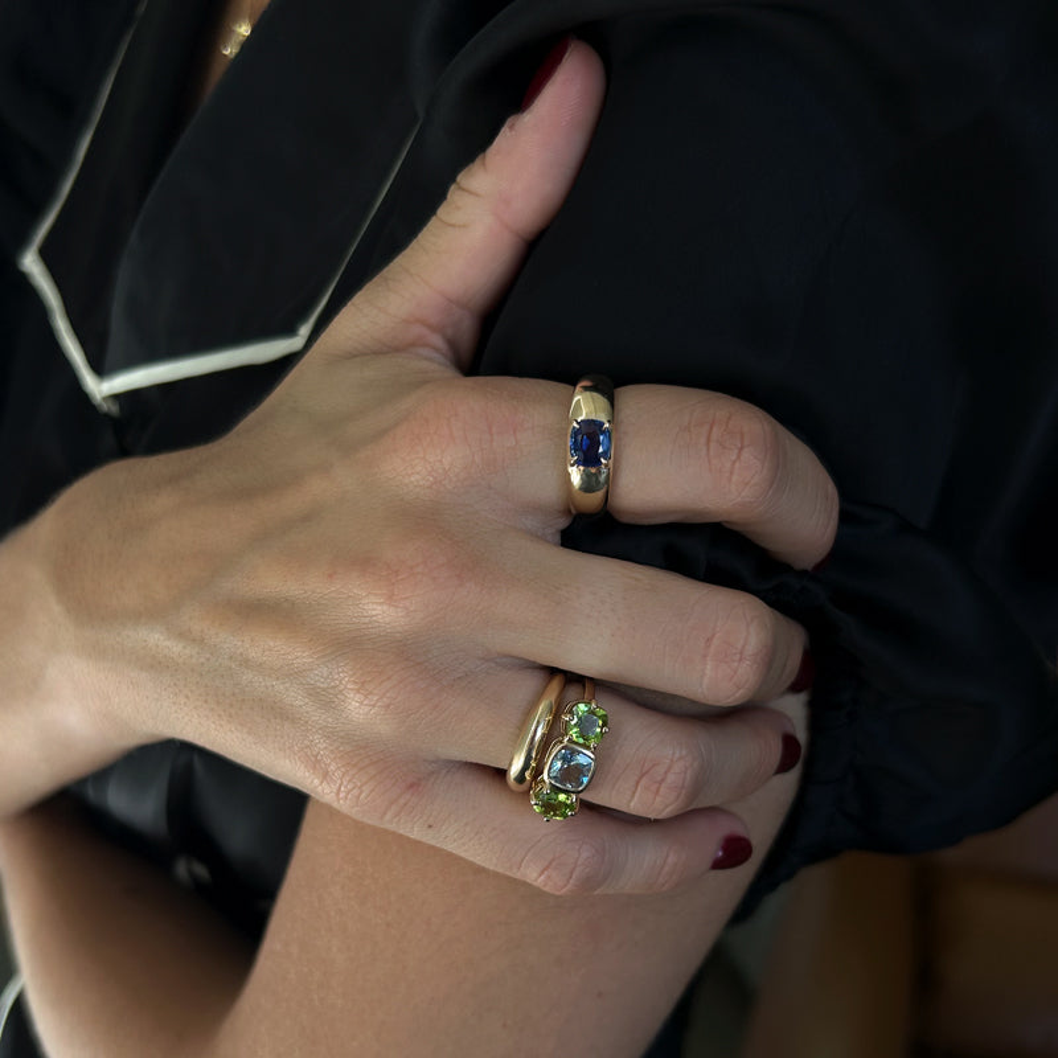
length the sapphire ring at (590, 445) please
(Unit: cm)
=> approx. 1.9 centimetres
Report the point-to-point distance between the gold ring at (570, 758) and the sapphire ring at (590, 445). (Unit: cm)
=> approx. 4.3 centimetres
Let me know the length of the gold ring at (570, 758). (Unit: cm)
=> approx. 2.0 centimetres
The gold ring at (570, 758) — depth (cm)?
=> approx. 21.5 centimetres
